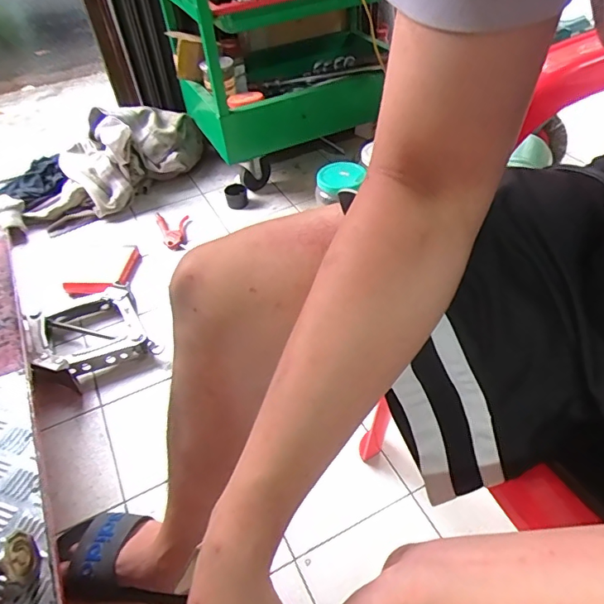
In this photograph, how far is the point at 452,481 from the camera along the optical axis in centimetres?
34.9

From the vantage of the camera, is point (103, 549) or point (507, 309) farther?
point (103, 549)

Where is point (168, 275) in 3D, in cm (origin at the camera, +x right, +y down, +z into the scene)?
(-31.3, -6.3, 110.2)

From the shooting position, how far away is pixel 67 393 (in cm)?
84.3

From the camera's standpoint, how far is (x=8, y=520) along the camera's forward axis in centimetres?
53.7

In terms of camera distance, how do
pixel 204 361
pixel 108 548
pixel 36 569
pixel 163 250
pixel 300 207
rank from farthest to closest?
pixel 300 207 > pixel 163 250 > pixel 108 548 > pixel 36 569 > pixel 204 361

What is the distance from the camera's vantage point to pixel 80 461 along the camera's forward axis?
0.763 metres

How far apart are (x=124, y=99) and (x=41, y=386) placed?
89.2cm

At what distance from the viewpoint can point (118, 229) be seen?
1.171 m

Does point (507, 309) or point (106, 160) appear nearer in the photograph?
point (507, 309)

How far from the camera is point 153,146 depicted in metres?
1.269

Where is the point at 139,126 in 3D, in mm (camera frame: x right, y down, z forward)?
(-437, -472, 1266)

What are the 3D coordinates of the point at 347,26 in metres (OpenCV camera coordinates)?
(0.133, -0.809, 1.385)

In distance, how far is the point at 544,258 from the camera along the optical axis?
0.318 meters

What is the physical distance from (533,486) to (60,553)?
2.028 ft

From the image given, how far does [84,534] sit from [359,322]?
59.0cm

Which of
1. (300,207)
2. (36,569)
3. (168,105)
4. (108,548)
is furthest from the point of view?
(168,105)

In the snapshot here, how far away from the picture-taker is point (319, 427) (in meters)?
0.266

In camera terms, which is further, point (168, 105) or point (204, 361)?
point (168, 105)

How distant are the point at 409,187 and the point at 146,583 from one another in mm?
578

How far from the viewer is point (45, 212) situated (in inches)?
46.83

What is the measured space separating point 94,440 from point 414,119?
74.7 cm

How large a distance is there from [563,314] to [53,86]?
2.087m
